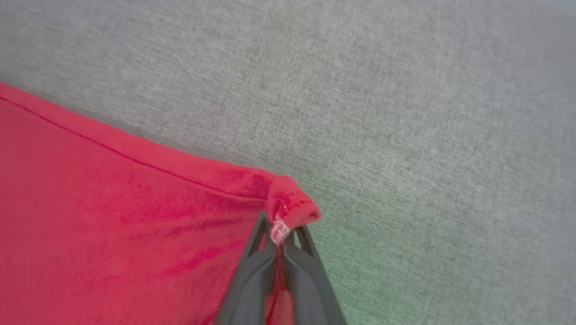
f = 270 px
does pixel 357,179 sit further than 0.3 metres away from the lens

No

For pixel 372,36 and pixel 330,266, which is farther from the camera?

Between pixel 372,36 and pixel 330,266, the one lying at greater depth is pixel 372,36.

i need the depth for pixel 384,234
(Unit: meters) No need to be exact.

Pixel 384,234 appears at a camera distance of 0.13 metres.

